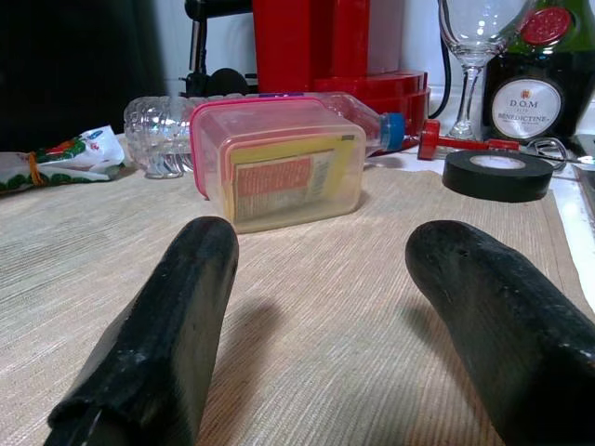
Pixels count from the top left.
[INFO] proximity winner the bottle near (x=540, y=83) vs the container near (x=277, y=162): the container
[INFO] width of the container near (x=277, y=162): 11 cm
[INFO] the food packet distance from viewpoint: 29 cm
